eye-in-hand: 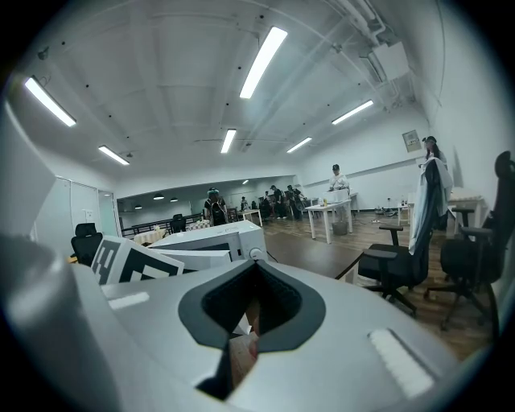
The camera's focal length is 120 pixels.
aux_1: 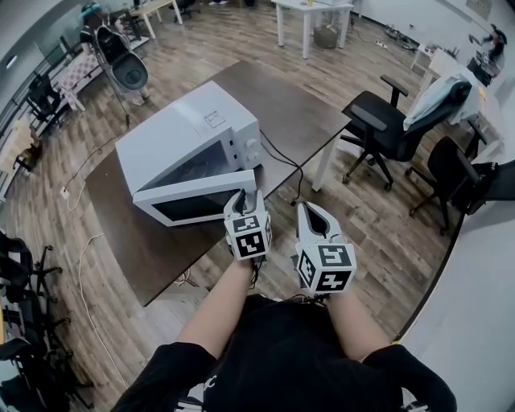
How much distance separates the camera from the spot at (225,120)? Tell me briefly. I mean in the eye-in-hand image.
That's 3.11 metres.

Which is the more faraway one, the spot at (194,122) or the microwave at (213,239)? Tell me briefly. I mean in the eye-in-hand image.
The spot at (194,122) is the more distant one.

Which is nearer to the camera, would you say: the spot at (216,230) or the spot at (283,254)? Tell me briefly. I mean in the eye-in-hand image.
The spot at (216,230) is the nearer one.

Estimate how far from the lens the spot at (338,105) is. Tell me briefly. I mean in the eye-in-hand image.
I'd estimate 2.58 metres.

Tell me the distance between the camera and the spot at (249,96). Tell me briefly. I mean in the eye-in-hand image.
Roughly 1.62 metres.

